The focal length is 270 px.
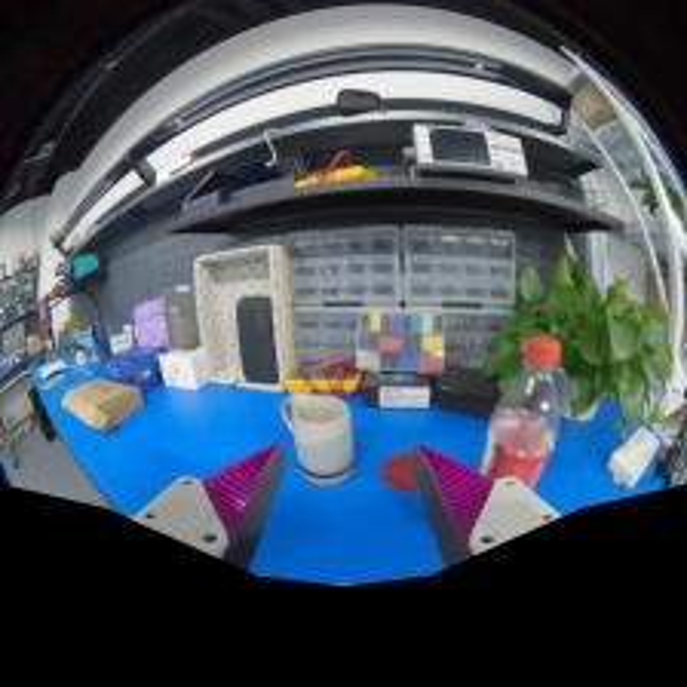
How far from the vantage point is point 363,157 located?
0.650 meters

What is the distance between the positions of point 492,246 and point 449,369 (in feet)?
1.000

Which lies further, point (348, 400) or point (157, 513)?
point (348, 400)

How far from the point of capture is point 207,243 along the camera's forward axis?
848mm

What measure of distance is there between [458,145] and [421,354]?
0.437 meters

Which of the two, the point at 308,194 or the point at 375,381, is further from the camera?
the point at 375,381

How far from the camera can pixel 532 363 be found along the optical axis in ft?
0.529

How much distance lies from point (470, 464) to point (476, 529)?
1.101ft

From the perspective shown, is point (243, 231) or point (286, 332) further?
point (243, 231)

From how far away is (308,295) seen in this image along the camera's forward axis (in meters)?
0.659

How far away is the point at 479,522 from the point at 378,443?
15.04 inches

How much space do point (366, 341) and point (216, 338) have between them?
17.10 inches

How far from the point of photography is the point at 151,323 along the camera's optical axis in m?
0.713

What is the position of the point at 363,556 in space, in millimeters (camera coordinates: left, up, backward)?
(-19, -225, -211)

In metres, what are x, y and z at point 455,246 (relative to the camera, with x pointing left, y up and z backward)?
(-0.251, 0.217, -0.548)

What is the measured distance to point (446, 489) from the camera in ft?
0.322

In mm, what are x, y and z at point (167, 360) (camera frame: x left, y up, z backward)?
(506, -52, -638)

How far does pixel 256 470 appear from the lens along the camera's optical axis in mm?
113

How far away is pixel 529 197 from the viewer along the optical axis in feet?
1.183

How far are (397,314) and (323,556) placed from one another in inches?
19.22

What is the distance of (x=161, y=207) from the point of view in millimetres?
847

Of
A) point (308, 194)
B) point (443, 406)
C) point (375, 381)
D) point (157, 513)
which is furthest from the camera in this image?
point (375, 381)

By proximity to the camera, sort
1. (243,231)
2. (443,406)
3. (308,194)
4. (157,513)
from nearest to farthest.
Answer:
(157,513) → (308,194) → (443,406) → (243,231)
